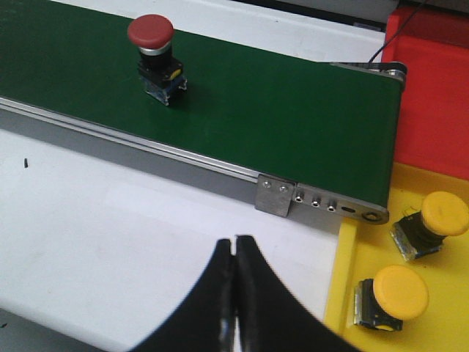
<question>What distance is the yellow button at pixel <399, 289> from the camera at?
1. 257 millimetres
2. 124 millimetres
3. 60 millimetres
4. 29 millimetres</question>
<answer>1. 257 millimetres</answer>
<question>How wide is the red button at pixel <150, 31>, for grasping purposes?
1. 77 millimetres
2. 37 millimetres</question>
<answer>2. 37 millimetres</answer>
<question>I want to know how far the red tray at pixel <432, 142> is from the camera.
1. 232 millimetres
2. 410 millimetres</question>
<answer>2. 410 millimetres</answer>
